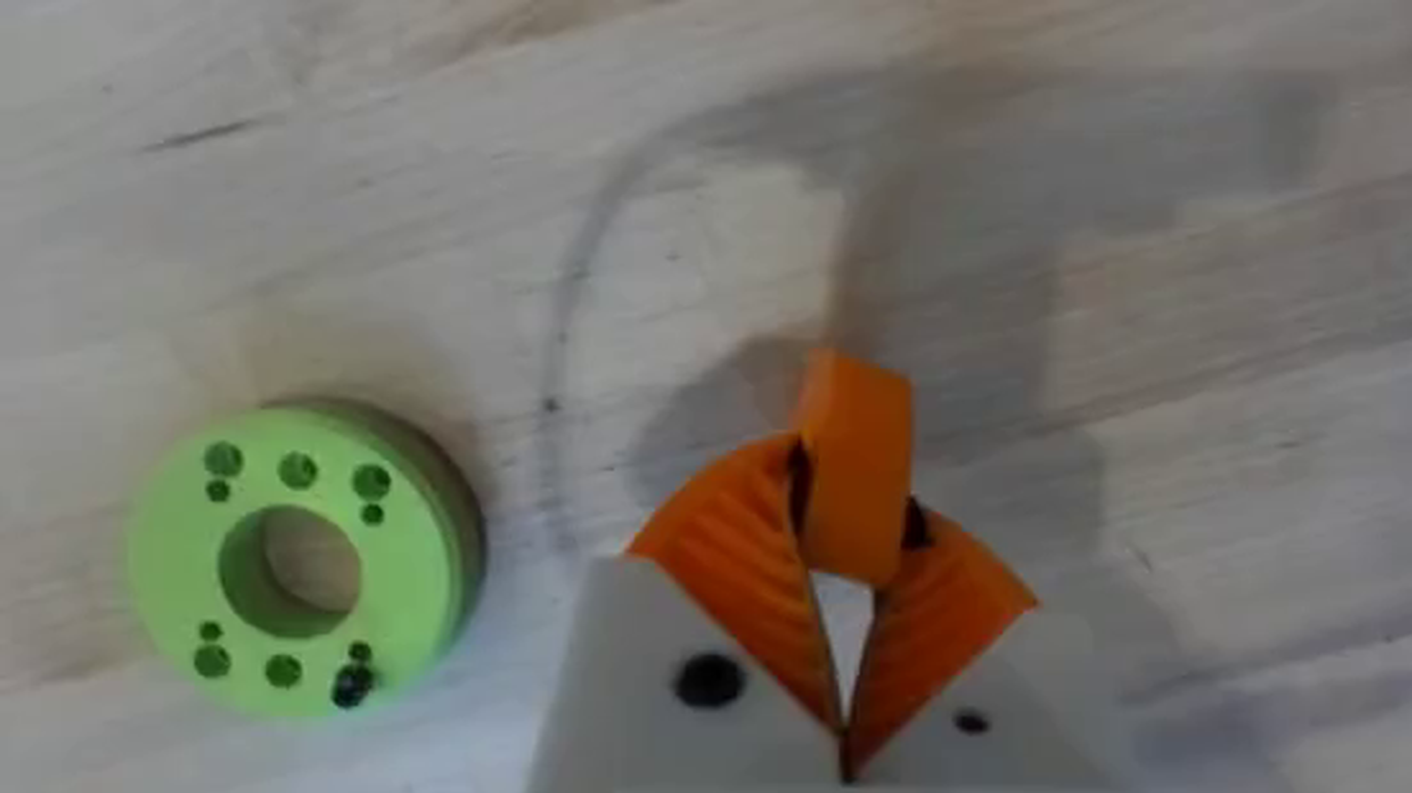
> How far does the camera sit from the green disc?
Around 25.7 centimetres.
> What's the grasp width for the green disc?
Around 9.0 centimetres.
